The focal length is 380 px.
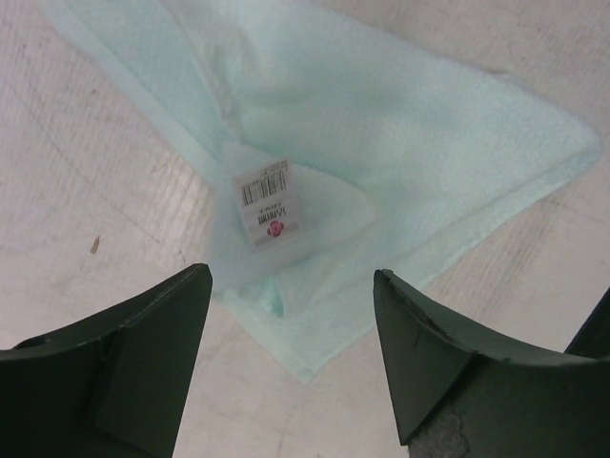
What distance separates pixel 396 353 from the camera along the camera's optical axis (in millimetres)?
115

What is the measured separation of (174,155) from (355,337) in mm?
172

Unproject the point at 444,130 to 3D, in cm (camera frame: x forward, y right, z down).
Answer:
(23.3, 8.8, -6.4)

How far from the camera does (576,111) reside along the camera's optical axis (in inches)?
9.37

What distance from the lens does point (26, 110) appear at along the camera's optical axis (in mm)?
206

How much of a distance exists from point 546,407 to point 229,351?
0.234 metres

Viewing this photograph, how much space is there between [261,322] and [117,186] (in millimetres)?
126

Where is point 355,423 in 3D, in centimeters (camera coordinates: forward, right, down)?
(28.9, 4.1, 14.7)

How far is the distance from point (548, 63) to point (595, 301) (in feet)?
0.586

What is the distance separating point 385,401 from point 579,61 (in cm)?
26.4

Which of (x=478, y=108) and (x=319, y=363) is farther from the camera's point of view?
(x=319, y=363)

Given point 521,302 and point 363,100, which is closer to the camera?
point 363,100

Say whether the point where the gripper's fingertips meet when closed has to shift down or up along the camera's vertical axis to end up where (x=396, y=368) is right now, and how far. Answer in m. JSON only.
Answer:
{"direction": "down", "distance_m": 0.024}

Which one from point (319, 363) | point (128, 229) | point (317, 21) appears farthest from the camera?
point (319, 363)

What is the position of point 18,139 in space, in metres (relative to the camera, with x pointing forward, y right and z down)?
(0.210, -0.161, -0.053)

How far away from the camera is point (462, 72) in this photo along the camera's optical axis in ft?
0.736

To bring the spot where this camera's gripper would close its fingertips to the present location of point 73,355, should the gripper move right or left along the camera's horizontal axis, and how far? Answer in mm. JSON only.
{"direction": "left", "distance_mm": 35}

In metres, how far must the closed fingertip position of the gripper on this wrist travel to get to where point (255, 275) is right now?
0.100

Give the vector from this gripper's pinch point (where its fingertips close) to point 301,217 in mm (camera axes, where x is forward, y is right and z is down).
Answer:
(89, 4, -27)

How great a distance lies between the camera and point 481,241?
257mm

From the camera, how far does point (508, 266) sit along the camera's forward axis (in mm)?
264

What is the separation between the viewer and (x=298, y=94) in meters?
0.218

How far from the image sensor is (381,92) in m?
0.223

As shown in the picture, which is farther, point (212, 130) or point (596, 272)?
point (596, 272)

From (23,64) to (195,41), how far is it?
93mm

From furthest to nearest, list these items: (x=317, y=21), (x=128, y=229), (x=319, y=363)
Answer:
1. (x=319, y=363)
2. (x=128, y=229)
3. (x=317, y=21)

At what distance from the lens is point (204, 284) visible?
14.5 cm
